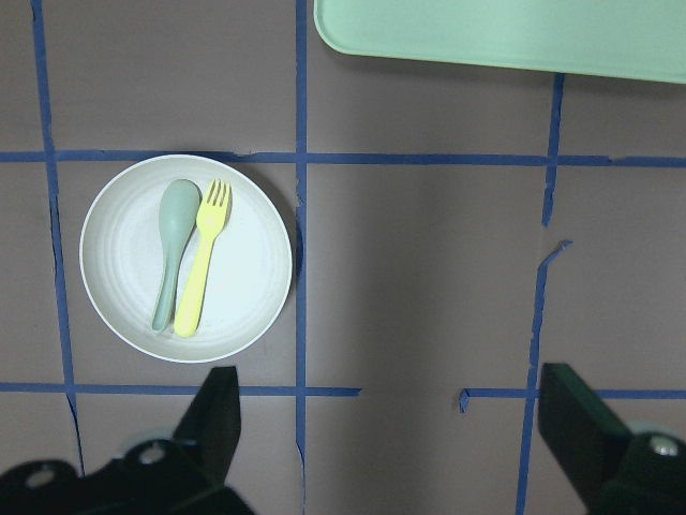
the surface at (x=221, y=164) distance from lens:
45.4 centimeters
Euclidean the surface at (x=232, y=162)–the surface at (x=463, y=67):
23.3 centimeters
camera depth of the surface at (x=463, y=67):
46.0 centimeters
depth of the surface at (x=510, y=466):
53.8 centimeters
